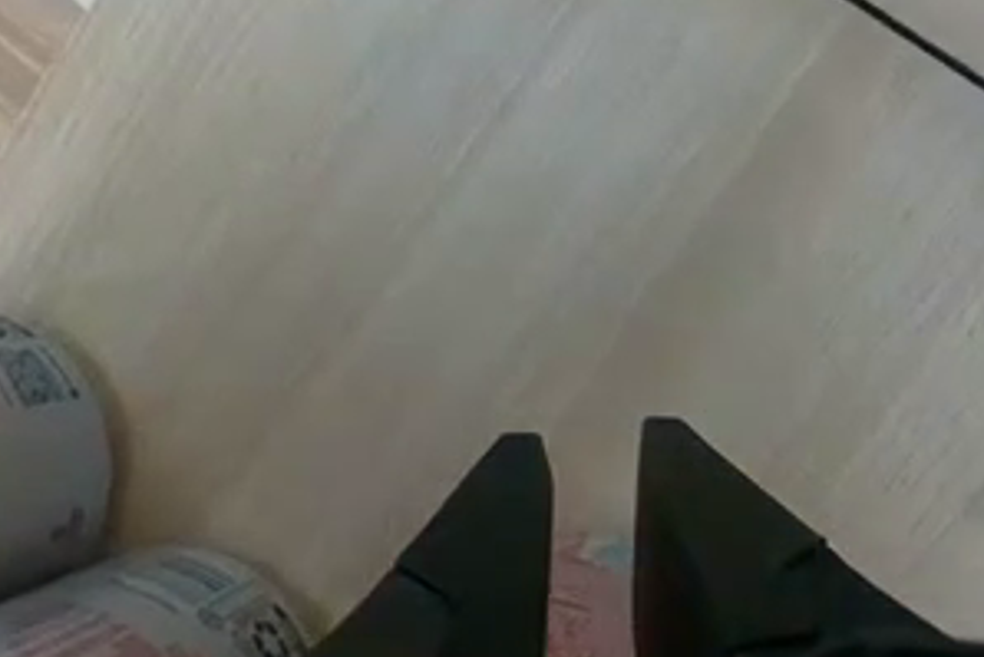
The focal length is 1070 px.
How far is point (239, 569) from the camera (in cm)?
21.7
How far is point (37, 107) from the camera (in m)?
0.234
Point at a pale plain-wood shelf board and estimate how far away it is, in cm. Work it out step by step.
Pixel: (477, 170)
Edge pixels: (90, 14), (916, 555)
Apparent span = sqrt((916 - 90)^2 + (555 - 14)^2) = 987 px
Actual span: about 19.6 cm
Depth = focal length * actual span / apparent span = 1070 * 19.6 / 987 = 21.2 cm
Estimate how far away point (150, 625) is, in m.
0.182
